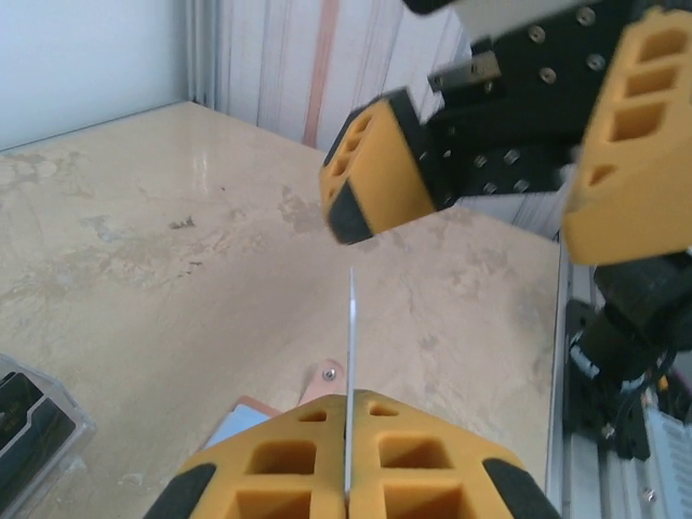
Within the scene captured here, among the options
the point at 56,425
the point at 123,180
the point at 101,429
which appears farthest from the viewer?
the point at 123,180

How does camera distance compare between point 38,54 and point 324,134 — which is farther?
point 324,134

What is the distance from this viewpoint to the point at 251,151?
685mm

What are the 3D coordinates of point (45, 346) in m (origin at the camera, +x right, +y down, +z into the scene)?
(-0.238, 0.072, 0.336)

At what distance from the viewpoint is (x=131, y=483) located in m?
0.270

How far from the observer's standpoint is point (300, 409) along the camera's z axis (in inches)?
3.27

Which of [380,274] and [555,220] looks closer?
[380,274]

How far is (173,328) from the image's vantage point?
37.5 centimetres

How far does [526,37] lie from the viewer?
5.84 inches

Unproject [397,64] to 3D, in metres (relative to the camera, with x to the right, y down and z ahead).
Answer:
(0.090, -0.313, 0.682)

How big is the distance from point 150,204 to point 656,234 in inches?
20.67

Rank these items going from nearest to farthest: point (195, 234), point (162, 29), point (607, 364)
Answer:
point (607, 364)
point (195, 234)
point (162, 29)

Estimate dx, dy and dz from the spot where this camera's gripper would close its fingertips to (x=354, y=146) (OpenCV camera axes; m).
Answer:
(0.005, -0.083, 0.093)

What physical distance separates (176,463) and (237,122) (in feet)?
2.041

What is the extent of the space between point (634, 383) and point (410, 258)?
0.263 meters

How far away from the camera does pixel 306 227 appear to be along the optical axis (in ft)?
1.784

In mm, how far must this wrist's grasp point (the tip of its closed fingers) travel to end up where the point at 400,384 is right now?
296

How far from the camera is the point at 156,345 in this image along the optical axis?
357 mm

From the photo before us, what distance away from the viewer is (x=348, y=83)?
730mm

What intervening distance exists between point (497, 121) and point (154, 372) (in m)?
0.307

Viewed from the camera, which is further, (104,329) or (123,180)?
(123,180)

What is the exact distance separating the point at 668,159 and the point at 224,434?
11.79 inches

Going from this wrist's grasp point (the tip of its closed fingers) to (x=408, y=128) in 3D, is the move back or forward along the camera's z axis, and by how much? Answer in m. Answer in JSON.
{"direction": "forward", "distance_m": 0.098}

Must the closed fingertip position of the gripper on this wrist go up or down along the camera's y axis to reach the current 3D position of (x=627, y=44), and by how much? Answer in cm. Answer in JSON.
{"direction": "up", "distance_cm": 8.9}

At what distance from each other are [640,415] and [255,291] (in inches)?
15.05

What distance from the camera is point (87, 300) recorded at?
0.381 metres

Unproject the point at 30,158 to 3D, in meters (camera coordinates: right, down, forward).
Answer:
(-0.407, -0.129, 0.546)
